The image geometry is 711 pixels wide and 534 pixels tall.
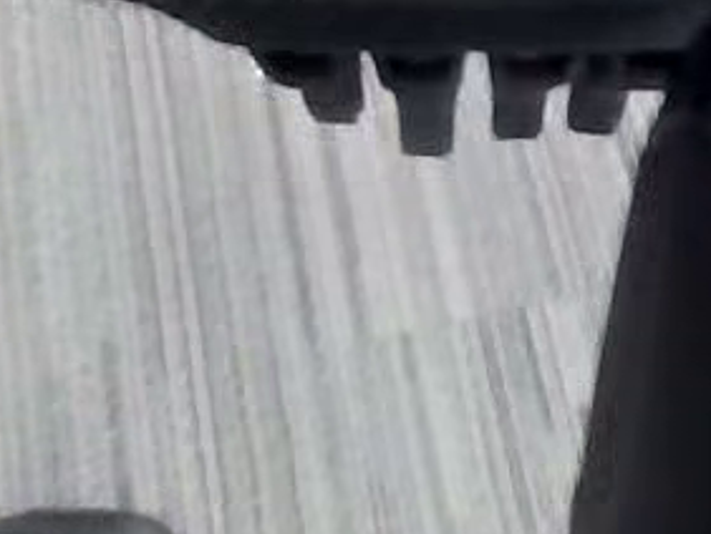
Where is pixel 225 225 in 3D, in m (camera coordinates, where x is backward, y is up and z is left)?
(-0.562, 0.030, 0.091)

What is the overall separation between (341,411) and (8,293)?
0.230 meters

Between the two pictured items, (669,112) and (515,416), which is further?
(515,416)

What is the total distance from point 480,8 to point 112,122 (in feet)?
1.802

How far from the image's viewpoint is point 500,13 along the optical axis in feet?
0.168

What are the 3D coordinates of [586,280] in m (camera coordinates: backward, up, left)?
(-0.595, -0.014, -0.187)

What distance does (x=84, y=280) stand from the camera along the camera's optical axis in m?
0.545

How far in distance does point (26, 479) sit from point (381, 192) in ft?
0.957

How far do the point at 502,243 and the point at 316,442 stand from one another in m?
0.201

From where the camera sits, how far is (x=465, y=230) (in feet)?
1.922

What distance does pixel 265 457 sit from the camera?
0.543m

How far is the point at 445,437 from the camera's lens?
0.561 m

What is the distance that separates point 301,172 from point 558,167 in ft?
0.695

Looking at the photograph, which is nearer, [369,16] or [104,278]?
[369,16]

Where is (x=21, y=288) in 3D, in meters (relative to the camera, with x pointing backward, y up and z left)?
(-0.541, -0.012, 0.214)

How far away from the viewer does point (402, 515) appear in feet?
1.803

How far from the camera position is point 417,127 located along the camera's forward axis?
0.107 metres

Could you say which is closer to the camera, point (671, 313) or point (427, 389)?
point (671, 313)

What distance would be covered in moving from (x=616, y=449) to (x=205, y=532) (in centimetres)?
51.1

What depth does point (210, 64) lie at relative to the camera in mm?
578

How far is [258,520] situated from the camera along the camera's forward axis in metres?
0.537
